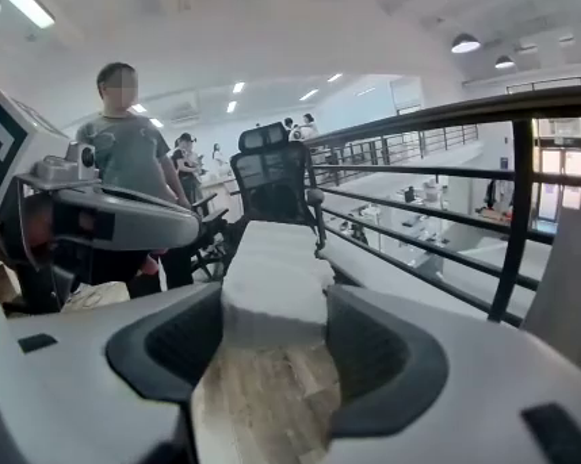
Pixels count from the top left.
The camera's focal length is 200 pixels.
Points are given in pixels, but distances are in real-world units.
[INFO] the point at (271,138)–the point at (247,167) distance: 26 centimetres
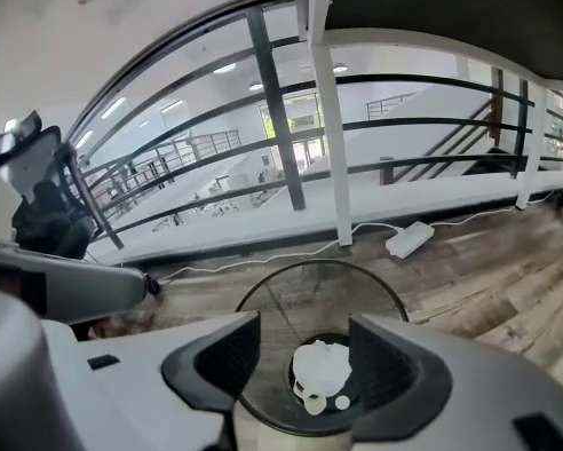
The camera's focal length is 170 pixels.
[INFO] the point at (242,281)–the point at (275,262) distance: 15 centimetres
